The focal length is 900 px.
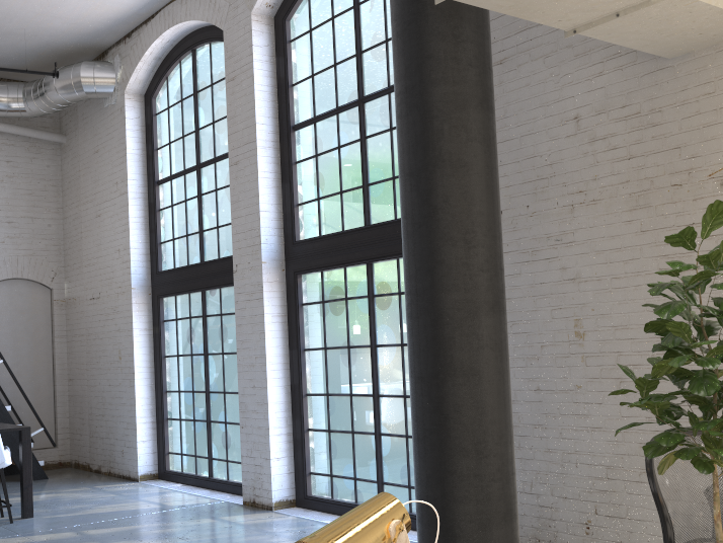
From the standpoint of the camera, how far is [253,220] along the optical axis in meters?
8.63

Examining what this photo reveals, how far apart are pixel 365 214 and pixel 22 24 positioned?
5440 mm

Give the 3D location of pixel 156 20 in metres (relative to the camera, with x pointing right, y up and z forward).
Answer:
(-2.34, 2.86, 10.36)

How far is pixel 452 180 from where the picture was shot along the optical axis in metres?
4.53

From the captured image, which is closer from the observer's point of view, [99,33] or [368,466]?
[368,466]

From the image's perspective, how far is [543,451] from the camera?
5746mm

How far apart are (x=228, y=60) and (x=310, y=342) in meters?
2.97

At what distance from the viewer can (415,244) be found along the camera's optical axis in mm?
4595

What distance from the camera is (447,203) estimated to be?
452 cm

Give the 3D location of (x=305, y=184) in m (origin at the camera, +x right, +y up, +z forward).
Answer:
(-0.53, 0.82, 8.51)

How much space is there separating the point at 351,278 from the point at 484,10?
357 cm

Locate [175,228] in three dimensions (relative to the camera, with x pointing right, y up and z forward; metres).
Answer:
(-2.20, 0.51, 10.66)

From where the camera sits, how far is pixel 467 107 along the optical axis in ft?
15.0

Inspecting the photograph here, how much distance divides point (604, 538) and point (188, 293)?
6158 millimetres

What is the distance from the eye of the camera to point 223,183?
976cm

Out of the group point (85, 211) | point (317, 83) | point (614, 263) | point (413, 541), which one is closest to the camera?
point (614, 263)

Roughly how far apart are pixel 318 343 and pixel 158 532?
2.17 m

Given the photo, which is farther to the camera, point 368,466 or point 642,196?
point 368,466

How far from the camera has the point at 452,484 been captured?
4.42 meters

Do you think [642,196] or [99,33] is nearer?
[642,196]

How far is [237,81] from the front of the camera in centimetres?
890

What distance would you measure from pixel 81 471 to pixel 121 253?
3106mm

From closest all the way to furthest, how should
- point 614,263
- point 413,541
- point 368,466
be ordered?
1. point 614,263
2. point 413,541
3. point 368,466
